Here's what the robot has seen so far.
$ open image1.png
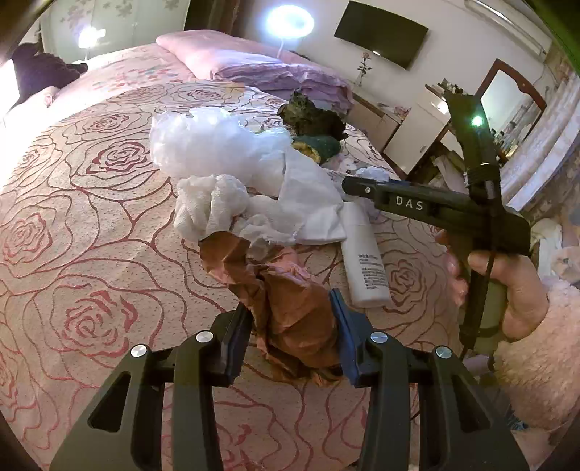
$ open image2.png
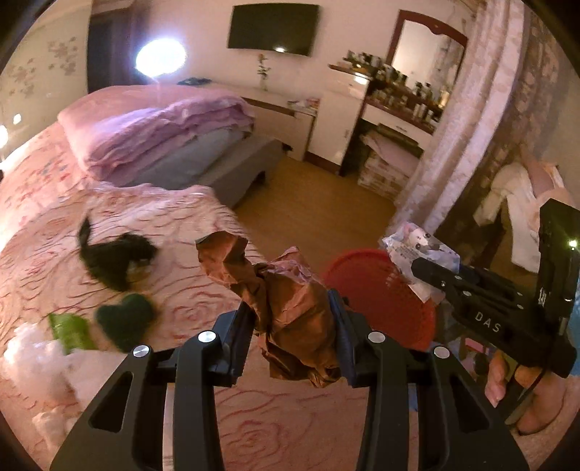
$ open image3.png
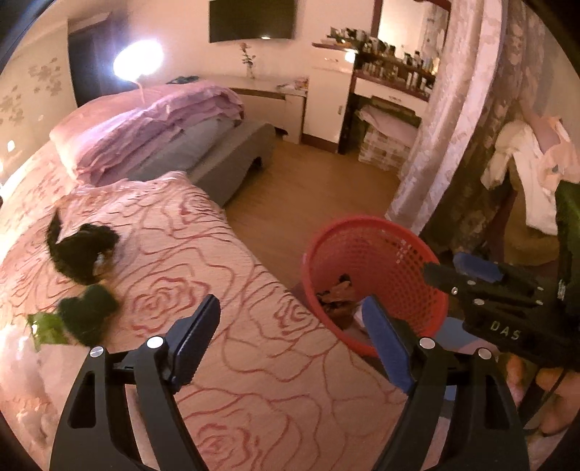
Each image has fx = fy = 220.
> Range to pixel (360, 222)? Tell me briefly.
The distance from the camera to pixel (360, 222) is 0.326 metres.
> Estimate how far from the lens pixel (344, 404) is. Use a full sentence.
In this image, the depth of pixel (344, 404) is roughly 0.132 metres.
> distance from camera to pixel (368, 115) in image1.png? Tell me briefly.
The depth at pixel (368, 115) in image1.png is 1.537 metres.
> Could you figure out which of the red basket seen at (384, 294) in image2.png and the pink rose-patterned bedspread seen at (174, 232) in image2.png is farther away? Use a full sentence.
Between the red basket seen at (384, 294) in image2.png and the pink rose-patterned bedspread seen at (174, 232) in image2.png, the object deeper in the scene is the red basket.
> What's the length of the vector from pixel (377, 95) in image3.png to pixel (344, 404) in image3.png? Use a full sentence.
Measured in 3D, the distance from pixel (377, 95) in image3.png to pixel (344, 404) in image3.png is 1.483 metres.
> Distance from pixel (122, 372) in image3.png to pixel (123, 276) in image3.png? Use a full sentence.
The Euclidean distance from pixel (123, 276) in image3.png to pixel (122, 372) in image3.png measures 0.167 metres.
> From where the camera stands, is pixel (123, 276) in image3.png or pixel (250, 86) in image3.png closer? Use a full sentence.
Between pixel (123, 276) in image3.png and pixel (250, 86) in image3.png, the one closer to the camera is pixel (123, 276) in image3.png.
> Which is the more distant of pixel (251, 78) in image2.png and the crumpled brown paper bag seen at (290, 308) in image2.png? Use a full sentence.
Comparing pixel (251, 78) in image2.png with the crumpled brown paper bag seen at (290, 308) in image2.png, the object at greater depth is pixel (251, 78) in image2.png.
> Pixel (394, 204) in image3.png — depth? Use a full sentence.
Seen from the camera, pixel (394, 204) in image3.png lies at a depth of 0.905 metres.
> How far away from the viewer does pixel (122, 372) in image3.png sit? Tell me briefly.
The depth at pixel (122, 372) in image3.png is 0.055 metres.
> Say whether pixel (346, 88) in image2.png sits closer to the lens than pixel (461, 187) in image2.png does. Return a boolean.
false
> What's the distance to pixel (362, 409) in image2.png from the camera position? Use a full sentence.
The camera is separated from pixel (362, 409) in image2.png by 0.163 metres.
